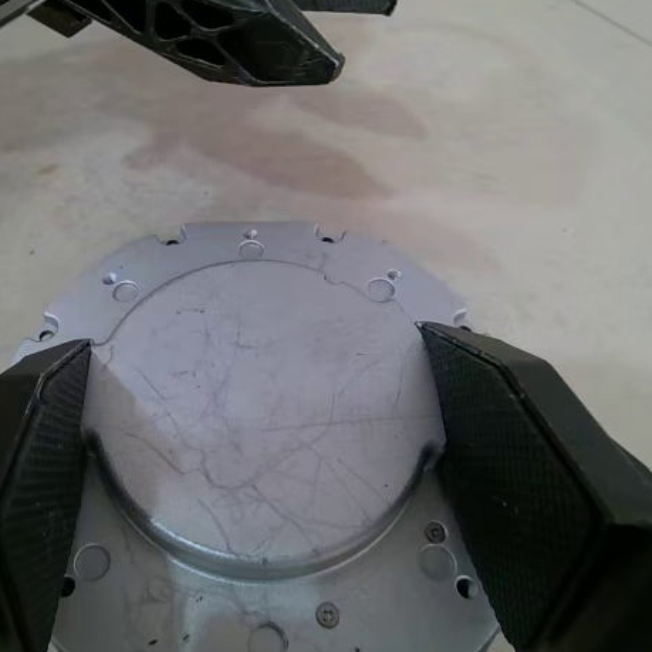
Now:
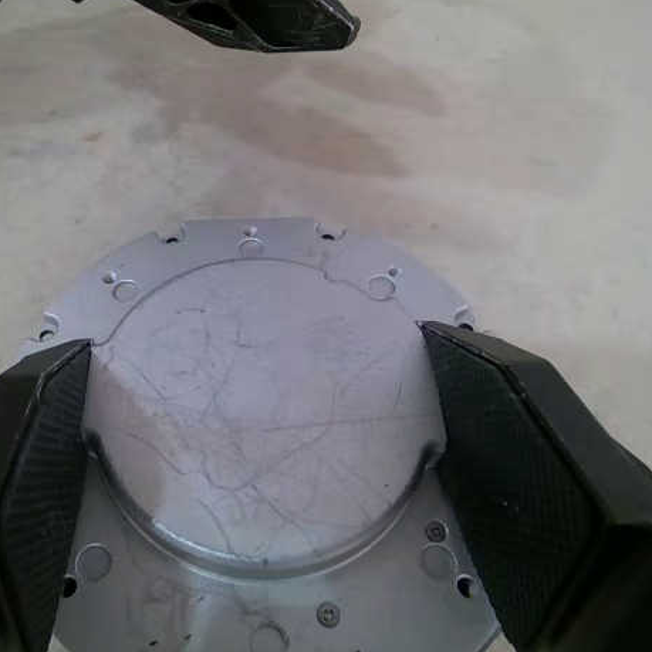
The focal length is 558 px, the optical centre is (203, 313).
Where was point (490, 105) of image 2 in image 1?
[471, 125]
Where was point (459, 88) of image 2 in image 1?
[440, 110]
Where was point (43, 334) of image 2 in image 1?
on the gripper
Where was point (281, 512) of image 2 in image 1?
moved
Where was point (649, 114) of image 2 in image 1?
[626, 131]
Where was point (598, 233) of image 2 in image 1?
[583, 246]
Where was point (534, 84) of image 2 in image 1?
[513, 104]
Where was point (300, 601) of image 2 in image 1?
moved
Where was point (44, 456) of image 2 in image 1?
on the gripper
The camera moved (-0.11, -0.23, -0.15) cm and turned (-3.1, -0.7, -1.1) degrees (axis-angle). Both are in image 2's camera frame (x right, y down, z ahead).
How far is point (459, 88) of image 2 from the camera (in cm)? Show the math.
Same point in image 1: (440, 110)
Lens distortion: small
With the camera's turn undone = (440, 110) rotated by (3.1, 0.7, 1.1) degrees = (458, 79)
Parallax in y = 79 - 88 = -9 px, too small to triangulate
Estimated depth ≈ 17.7 cm
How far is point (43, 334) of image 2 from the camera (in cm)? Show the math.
Same point in image 1: it moves with the camera, so can't triangulate
Estimated depth ≈ 10.6 cm
